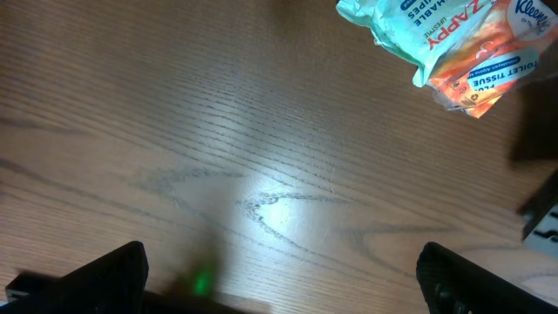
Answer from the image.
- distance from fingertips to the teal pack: 16.1 cm
